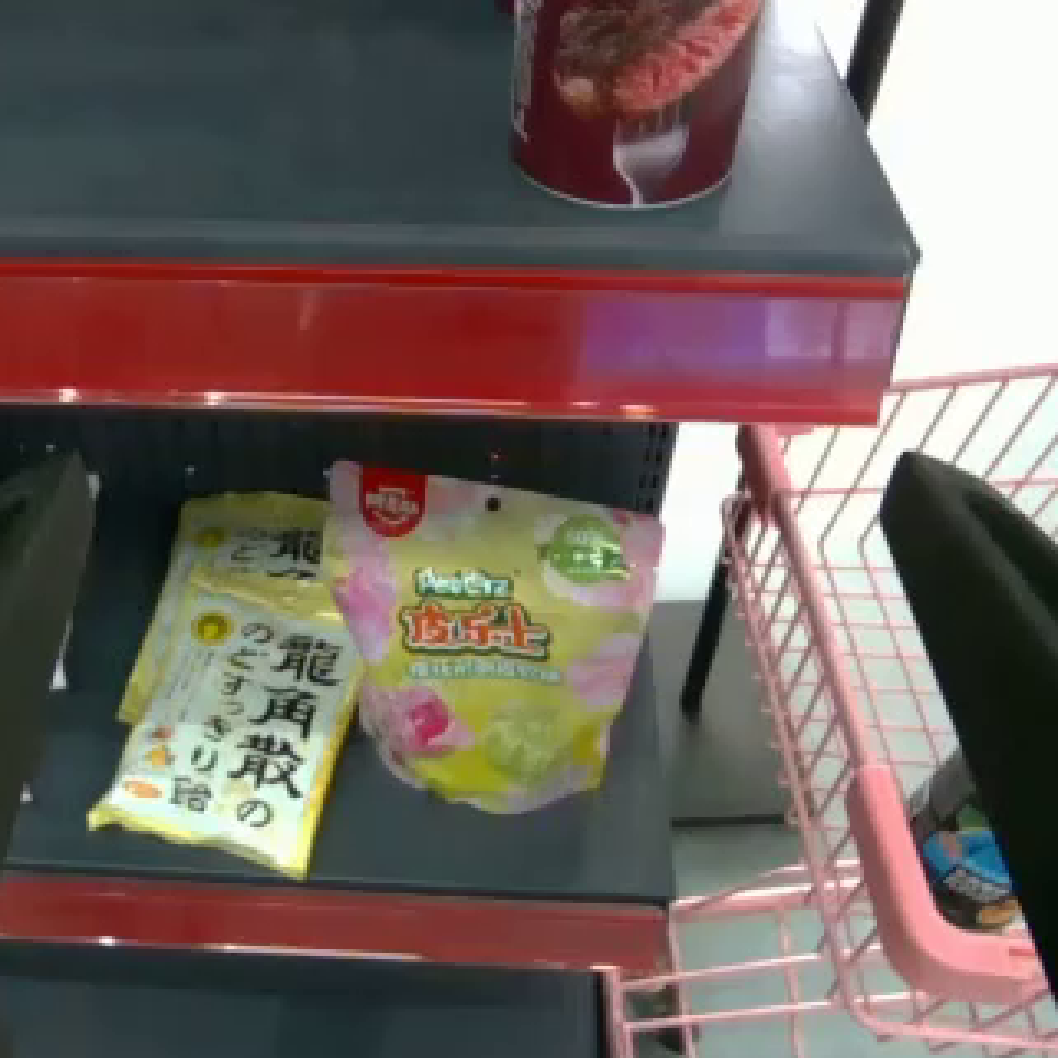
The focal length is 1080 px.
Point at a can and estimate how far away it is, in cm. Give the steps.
Pixel: (641, 1)
Endpoints: (515, 70), (749, 70)
Apparent size = 749 - 515 = 234 px
Real size ~ 6.1 cm
Distance from the camera = focal length * real size / apparent size = 1080 * 6.1 / 234 = 28.2 cm
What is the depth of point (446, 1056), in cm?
90.7
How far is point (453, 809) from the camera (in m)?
0.630
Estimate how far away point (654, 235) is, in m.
0.288
